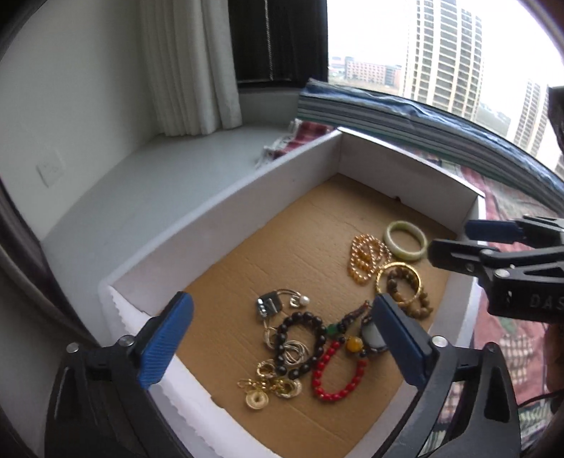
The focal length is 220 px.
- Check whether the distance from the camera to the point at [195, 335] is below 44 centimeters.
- Yes
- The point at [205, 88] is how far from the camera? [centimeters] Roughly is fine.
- ~59 centimeters
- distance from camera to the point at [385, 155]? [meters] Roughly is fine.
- ~0.36 meters
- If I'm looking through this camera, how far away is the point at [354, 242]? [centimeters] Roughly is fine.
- ~32 centimeters
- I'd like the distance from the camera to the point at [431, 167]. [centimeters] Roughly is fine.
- ~31 centimeters
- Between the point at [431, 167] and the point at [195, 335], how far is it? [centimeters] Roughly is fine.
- ~44 centimeters
